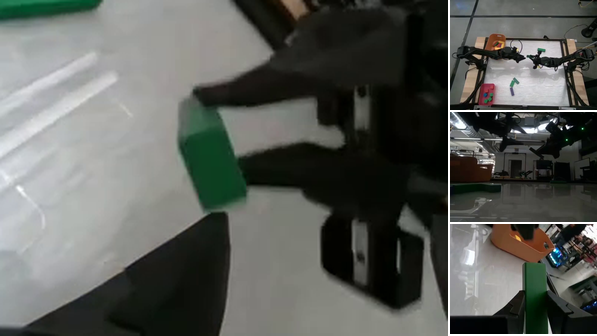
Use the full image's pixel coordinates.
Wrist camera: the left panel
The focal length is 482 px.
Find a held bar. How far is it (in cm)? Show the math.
Pixel: (209, 155)
Endpoints: (182, 161), (230, 142)
Size in pixels = √((230 - 182)² + (161 - 142)²) = 52 px
Real size ≈ 1.6 cm
Distance from the camera = focal length × real size / size in pixels = 482 × 1.6 / 52 = 14.8 cm
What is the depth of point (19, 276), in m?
0.248
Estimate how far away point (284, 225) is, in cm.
42.3
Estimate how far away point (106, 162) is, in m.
0.323
